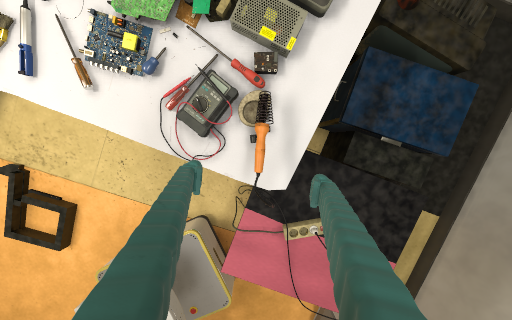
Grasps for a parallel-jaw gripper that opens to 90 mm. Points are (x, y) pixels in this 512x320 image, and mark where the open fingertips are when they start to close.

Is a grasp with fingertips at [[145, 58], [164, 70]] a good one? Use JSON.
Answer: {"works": true}

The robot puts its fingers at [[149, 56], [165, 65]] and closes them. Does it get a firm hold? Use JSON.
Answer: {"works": true}

